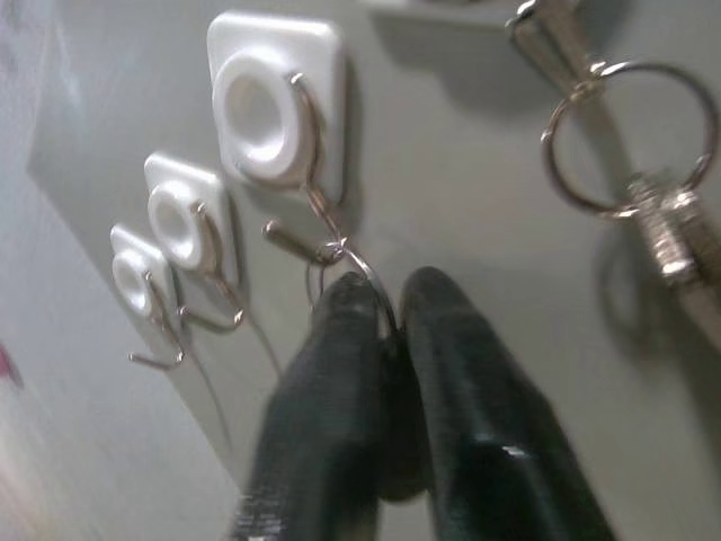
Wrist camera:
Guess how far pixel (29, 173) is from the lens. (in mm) 255 mm.
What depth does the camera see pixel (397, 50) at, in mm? 94 mm.
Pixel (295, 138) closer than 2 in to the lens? No.
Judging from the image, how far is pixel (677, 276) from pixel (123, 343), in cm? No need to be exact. 29 cm.
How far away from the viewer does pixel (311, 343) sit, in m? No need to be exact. 0.07 m.
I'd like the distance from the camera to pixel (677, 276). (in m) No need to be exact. 0.07 m.
